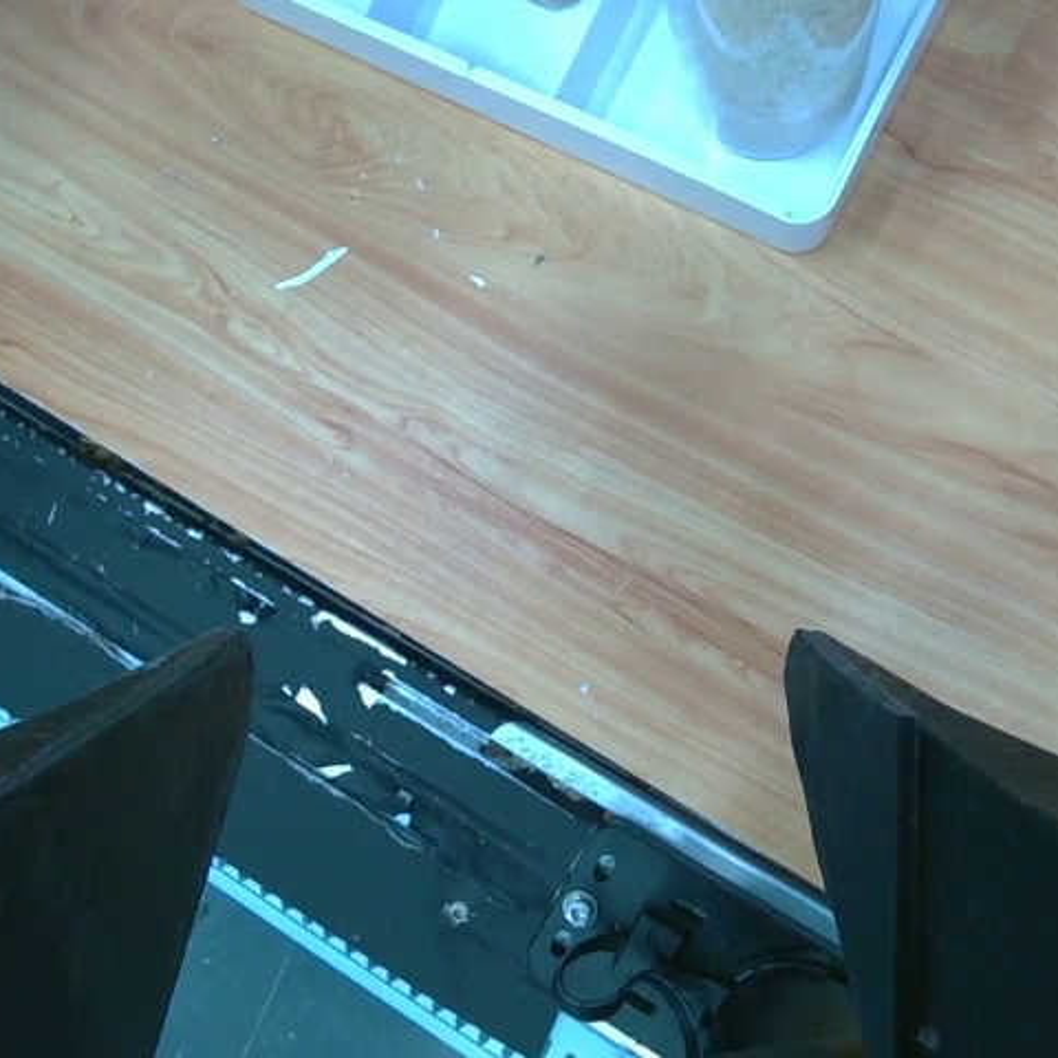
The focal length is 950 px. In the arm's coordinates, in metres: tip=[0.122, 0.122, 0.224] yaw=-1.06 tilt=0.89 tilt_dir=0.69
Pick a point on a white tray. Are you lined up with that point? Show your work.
White tray: pixel (578, 76)
Spot straight below the gripper: (662, 580)
Error right in the picture ≈ -0.029 m
Error up in the picture ≈ 0.189 m
Picture right, in the arm's axes = (cos(yaw), sin(yaw)) = (cos(-1.06), sin(-1.06)) = (0.489, -0.872)
Picture up, in the arm's axes = (-sin(yaw), cos(yaw)) = (0.872, 0.489)
Move = error right × picture right + error up × picture up = -0.029 × (0.489, -0.872) + 0.189 × (0.872, 0.489) = (0.151, 0.118) m
Goal = tip + move = (0.122, 0.122) + (0.151, 0.118) = (0.273, 0.240) m
Length of the move = √(0.151² + 0.118²) = 0.192 m
Lined up (within 0.02 m)? 0.192 ≥ 0.02, so no
